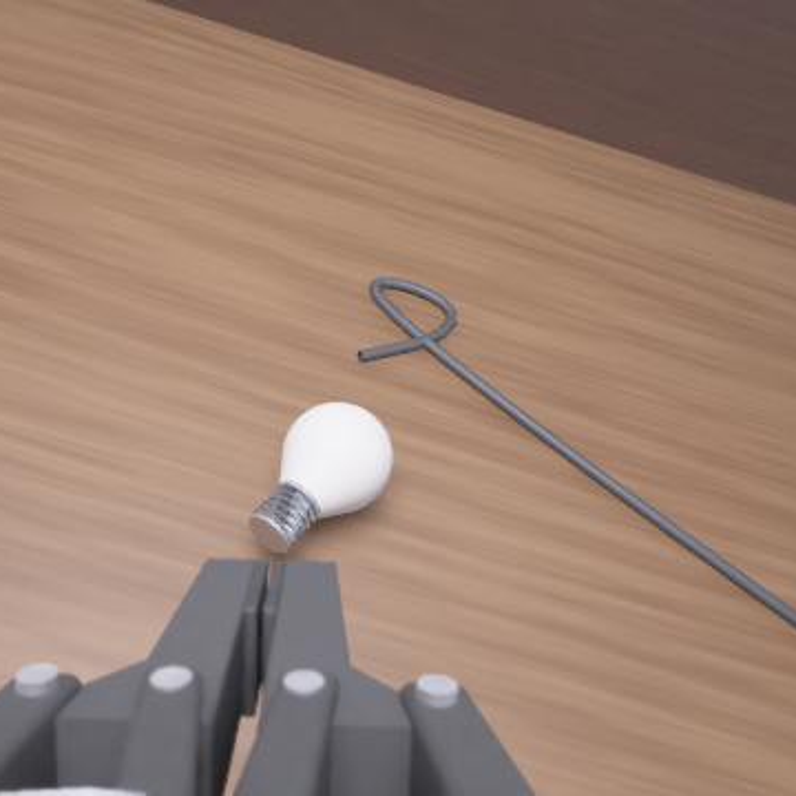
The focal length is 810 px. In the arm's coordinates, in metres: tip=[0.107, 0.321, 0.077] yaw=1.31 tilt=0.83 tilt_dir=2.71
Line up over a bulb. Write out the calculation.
Bulb: at (323, 472)
Where the gripper would land if it went straight down: (214, 767)
Gap right in the image ≈ 0.023 m
Gap up in the image ≈ 0.084 m
Image right, in the arm's axes = (cos(yaw), sin(yaw)) = (cos(1.31), sin(1.31)) = (0.258, 0.966)
Image up, in the arm's axes = (-sin(yaw), cos(yaw)) = (-0.966, 0.258)
Move = gap right × image right + gap up × image up = 0.023 × (0.258, 0.966) + 0.084 × (-0.966, 0.258) = (-0.075, 0.044) m
New position = tip + move = (0.107, 0.321) + (-0.075, 0.044) = (0.032, 0.365) m
Length of the move = √((-0.075)² + 0.044²) = 0.087 m
Lined up before the move (within 0.02 m)? 0.087 ≥ 0.02, so no
